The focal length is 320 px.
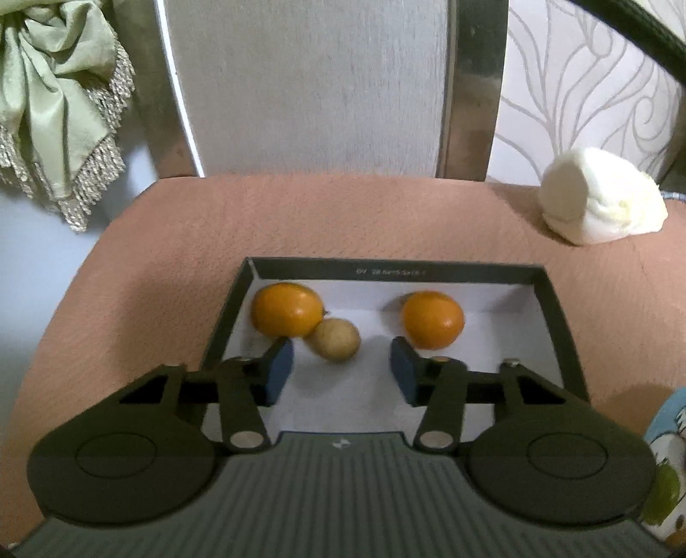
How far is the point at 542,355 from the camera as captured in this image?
0.473 ft

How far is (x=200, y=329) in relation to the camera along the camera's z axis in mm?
189

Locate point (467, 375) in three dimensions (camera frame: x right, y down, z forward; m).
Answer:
(0.038, 0.032, 0.088)

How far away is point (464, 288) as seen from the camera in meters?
0.175

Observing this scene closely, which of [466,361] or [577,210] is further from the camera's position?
[577,210]

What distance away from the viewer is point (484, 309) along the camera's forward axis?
0.181 m

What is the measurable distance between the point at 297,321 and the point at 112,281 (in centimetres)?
18.4

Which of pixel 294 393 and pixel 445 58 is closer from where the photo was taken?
pixel 294 393

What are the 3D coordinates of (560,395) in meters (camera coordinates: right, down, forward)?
(0.058, 0.034, 0.067)

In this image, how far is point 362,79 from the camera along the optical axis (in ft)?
0.887

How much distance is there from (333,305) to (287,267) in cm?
3.6

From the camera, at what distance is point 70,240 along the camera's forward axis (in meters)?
0.356

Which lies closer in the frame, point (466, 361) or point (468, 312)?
point (466, 361)

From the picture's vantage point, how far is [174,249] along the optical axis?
245 millimetres

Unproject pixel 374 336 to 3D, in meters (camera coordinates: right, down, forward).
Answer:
(0.018, 0.037, 0.178)

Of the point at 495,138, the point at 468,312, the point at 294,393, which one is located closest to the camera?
the point at 294,393

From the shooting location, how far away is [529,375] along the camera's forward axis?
0.081 m

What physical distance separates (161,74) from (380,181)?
258mm

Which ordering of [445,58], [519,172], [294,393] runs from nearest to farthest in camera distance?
[294,393] → [445,58] → [519,172]

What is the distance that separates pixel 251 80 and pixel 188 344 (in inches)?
9.87

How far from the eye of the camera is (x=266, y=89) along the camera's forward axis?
0.277m

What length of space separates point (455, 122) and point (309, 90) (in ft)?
0.493

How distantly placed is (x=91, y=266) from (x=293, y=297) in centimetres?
22.8
